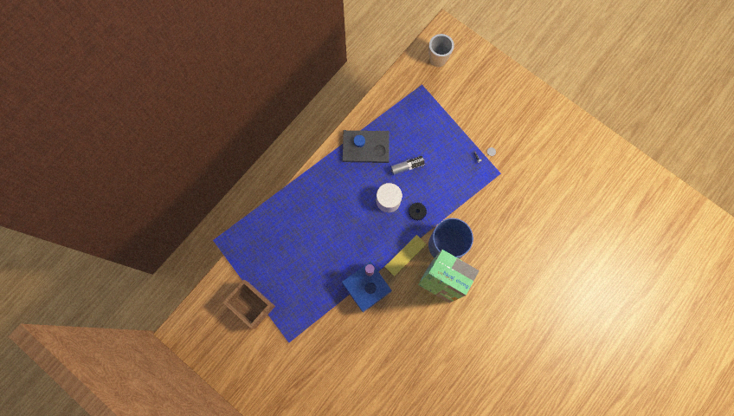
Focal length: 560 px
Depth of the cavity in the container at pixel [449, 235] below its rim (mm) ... 83
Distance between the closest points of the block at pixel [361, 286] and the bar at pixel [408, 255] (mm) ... 20
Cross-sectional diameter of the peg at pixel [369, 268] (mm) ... 17
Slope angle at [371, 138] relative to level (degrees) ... 0
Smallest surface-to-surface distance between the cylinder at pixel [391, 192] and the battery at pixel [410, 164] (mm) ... 28
